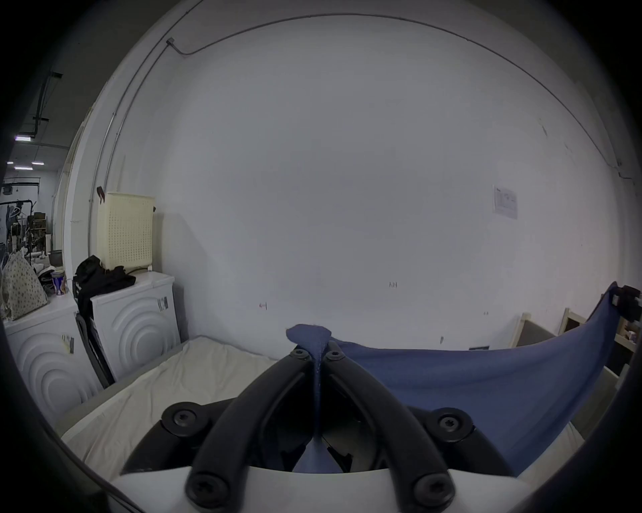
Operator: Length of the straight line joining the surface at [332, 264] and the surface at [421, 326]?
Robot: roughly 557 millimeters
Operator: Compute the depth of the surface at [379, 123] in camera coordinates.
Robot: roughly 774 millimeters
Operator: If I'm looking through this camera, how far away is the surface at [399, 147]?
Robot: roughly 776 millimeters
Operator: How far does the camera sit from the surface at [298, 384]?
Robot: roughly 70 millimeters
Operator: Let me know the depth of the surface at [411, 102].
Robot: roughly 726 millimeters
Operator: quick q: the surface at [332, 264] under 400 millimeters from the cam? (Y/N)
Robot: N
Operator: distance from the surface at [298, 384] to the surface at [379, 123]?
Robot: roughly 1056 millimeters
